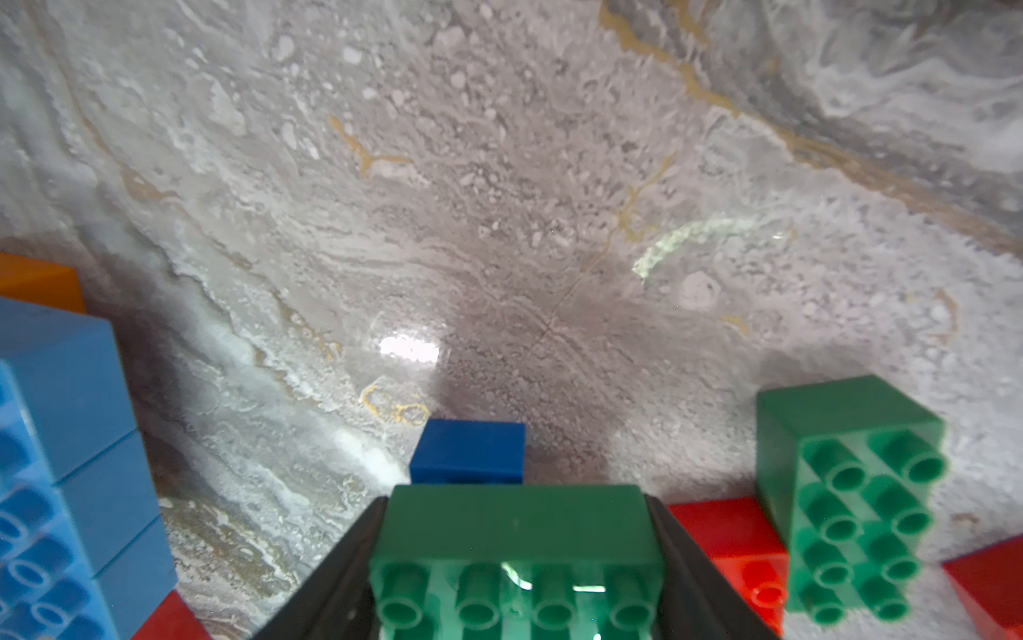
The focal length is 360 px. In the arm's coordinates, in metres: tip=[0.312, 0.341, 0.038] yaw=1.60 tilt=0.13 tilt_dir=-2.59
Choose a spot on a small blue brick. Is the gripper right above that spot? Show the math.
Small blue brick: pixel (467, 450)
Spot straight below the gripper: (514, 518)
Error right in the picture ≈ -0.015 m
Error up in the picture ≈ 0.010 m
Picture right, in the arm's axes = (cos(yaw), sin(yaw)) = (cos(1.60), sin(1.60)) = (-0.029, 1.000)
Picture up, in the arm's axes = (-sin(yaw), cos(yaw)) = (-1.000, -0.029)
Move = error right × picture right + error up × picture up = -0.015 × (-0.029, 1.000) + 0.010 × (-1.000, -0.029) = (-0.010, -0.015) m
New position = tip + move = (0.312, 0.341) + (-0.010, -0.015) = (0.302, 0.326) m
Length of the move = √((-0.010)² + (-0.015)²) = 0.018 m
Lined up (within 0.02 m)? 0.018 < 0.02, so yes
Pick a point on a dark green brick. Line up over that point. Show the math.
Dark green brick: pixel (515, 535)
Spot straight below the gripper: (514, 518)
Error right in the picture ≈ 0.001 m
Error up in the picture ≈ 0.010 m, after correcting for the viewing angle (in raw pixels, the point is below the landing spot)
Picture right, in the arm's axes = (cos(yaw), sin(yaw)) = (cos(1.60), sin(1.60)) = (-0.029, 1.000)
Picture up, in the arm's axes = (-sin(yaw), cos(yaw)) = (-1.000, -0.029)
Move = error right × picture right + error up × picture up = 0.001 × (-0.029, 1.000) + 0.010 × (-1.000, -0.029) = (-0.010, 0.001) m
New position = tip + move = (0.312, 0.341) + (-0.010, 0.001) = (0.302, 0.342) m
Length of the move = √((-0.010)² + 0.001²) = 0.010 m
Lined up before moving (within 0.02 m)? 0.010 < 0.02, so yes
